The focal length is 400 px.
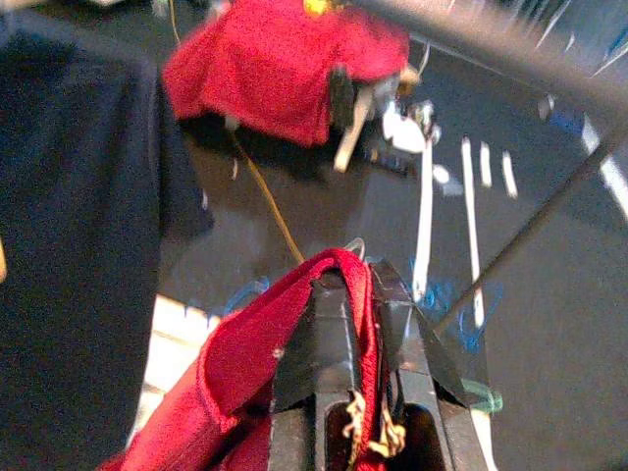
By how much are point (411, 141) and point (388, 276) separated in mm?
1588

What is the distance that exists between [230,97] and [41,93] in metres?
0.960

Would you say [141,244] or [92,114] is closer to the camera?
[92,114]

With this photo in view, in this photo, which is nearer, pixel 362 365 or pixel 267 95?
pixel 362 365

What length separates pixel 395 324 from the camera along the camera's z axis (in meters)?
0.075

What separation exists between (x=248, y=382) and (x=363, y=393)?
0.127 ft

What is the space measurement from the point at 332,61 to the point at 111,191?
36.43 inches

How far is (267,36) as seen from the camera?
113.4cm

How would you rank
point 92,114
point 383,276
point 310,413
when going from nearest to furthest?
point 310,413 < point 383,276 < point 92,114

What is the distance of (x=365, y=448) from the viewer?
0.220 feet

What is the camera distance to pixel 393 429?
0.065m

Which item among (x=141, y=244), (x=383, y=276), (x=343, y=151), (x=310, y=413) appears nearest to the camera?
(x=310, y=413)

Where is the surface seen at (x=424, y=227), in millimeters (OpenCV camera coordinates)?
(394, -5, 1427)

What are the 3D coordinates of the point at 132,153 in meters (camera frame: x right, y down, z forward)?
(-0.158, -0.065, 0.340)

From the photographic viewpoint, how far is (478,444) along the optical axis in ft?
0.204

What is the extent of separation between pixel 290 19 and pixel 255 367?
4.093 feet

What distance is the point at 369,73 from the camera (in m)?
1.109

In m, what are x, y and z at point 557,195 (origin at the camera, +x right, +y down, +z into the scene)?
(0.285, -0.038, 0.462)

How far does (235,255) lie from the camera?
1.108 meters

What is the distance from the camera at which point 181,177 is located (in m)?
0.403

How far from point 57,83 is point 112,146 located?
0.207 ft

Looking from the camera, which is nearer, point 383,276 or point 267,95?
point 383,276

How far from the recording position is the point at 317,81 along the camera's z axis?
1.129 metres
